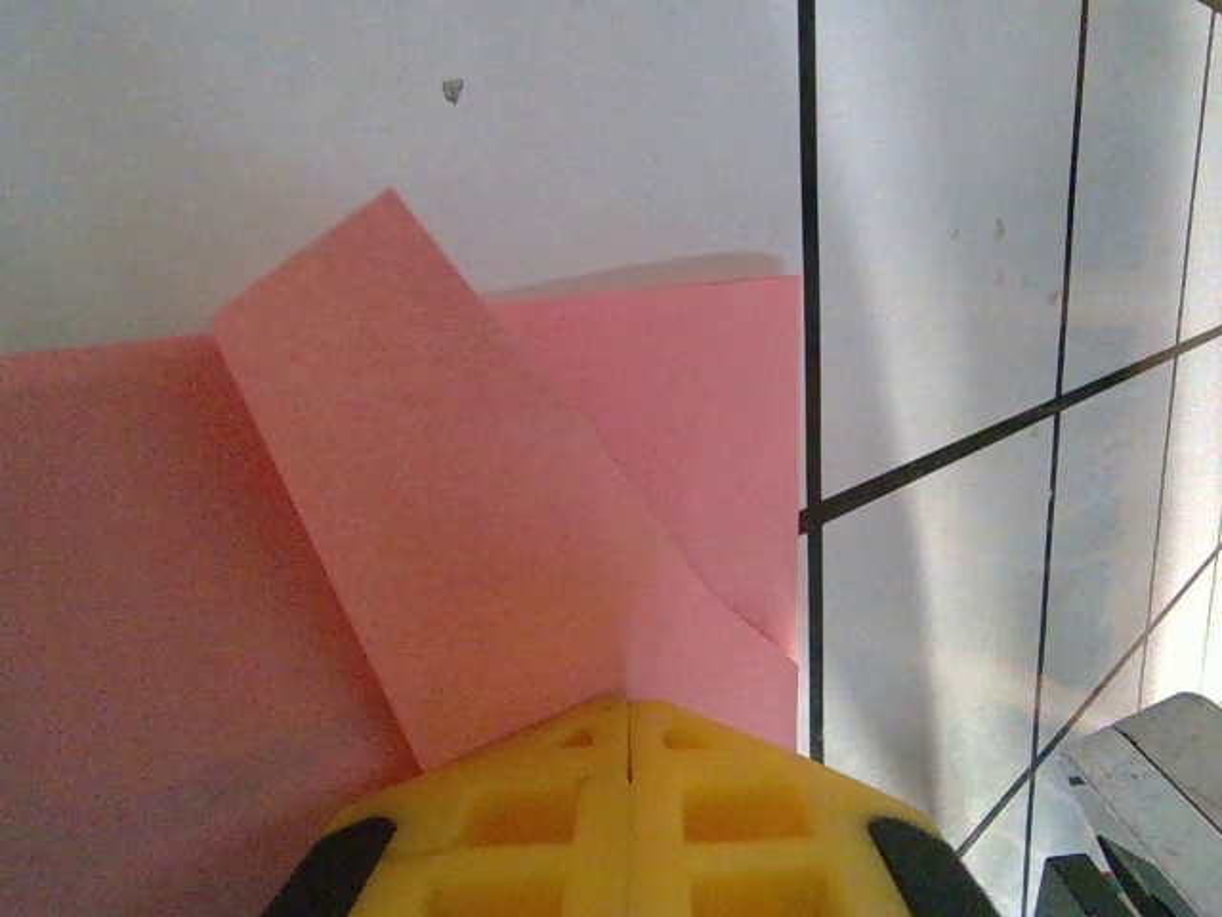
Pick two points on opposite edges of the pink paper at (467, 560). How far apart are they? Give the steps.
Physical size ≈ 3.1 cm
Endpoints: (365, 648), (601, 447)
Size in the image = √((601 - 365)² + (648 - 447)²) = 310 px
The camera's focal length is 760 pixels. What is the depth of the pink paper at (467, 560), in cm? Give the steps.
Distance from the camera = focal length · physical size / size in the image = 760 · 3.1 / 310 = 7.6 cm
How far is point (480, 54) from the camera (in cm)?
7.1
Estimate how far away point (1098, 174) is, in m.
0.176
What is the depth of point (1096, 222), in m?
0.180
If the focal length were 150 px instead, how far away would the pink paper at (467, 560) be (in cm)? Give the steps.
Distance from the camera = focal length · physical size / size in the image = 150 · 3.1 / 310 = 1.5 cm
